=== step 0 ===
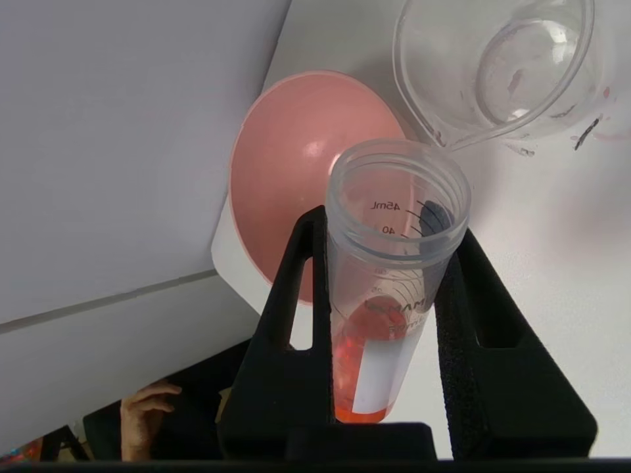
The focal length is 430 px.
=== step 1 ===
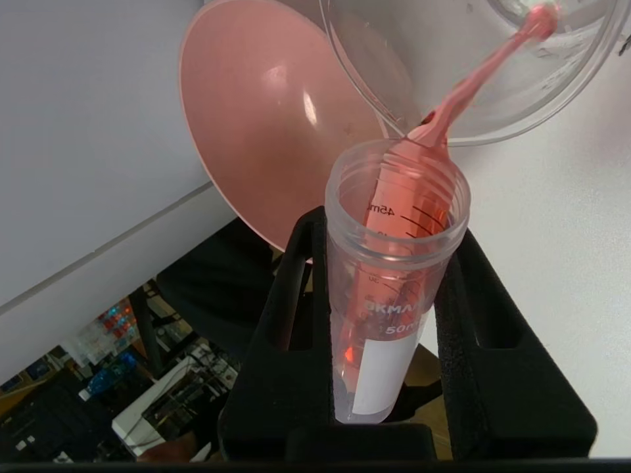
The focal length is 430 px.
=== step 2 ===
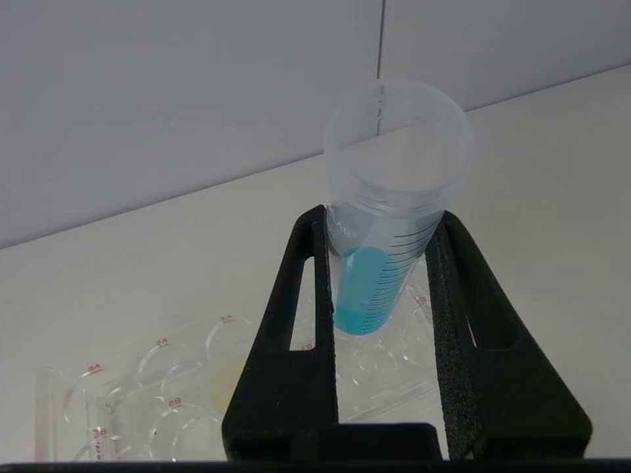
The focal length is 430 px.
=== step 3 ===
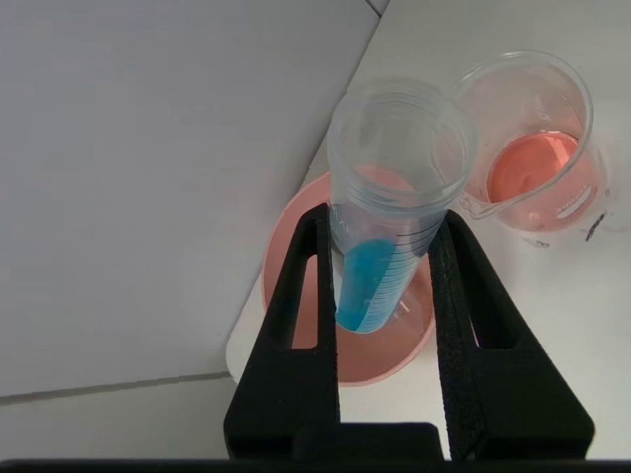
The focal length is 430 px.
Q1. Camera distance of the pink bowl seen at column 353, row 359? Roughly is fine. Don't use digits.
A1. twelve inches

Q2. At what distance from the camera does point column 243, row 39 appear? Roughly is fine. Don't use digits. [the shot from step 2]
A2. thirteen inches

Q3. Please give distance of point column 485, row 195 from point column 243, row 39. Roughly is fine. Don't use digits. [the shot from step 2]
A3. ten inches

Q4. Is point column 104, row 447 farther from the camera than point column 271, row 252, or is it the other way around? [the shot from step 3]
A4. point column 104, row 447

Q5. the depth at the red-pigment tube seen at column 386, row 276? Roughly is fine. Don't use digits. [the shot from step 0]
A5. four inches

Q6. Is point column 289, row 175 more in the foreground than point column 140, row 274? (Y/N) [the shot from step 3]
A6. N

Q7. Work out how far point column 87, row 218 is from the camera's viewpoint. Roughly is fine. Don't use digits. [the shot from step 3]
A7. twelve inches

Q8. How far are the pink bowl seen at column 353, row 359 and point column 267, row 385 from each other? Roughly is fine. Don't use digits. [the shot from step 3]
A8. ten inches

